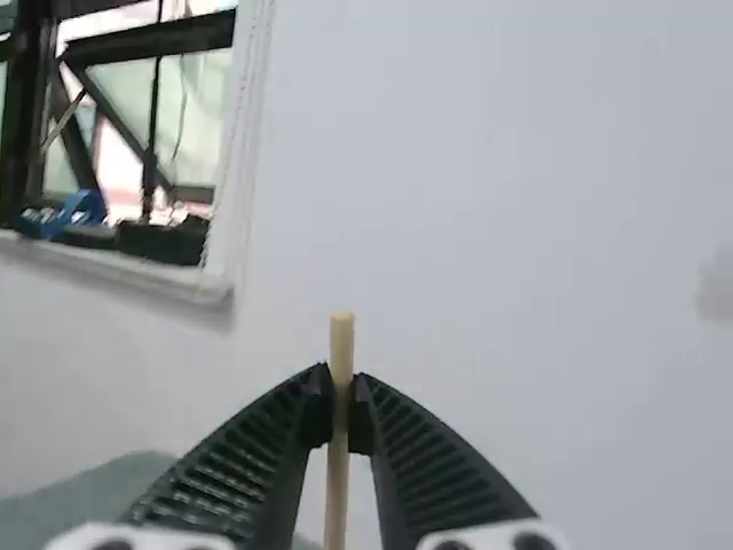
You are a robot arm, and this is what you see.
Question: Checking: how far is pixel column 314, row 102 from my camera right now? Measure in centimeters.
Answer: 57.7

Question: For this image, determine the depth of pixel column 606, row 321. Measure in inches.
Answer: 16.6

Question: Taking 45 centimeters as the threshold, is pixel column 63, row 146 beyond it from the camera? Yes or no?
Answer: Yes

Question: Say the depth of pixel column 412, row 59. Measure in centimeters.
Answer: 50.9

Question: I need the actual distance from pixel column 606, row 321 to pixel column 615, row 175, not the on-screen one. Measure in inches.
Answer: 4.6

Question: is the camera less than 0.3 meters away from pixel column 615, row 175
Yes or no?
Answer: No

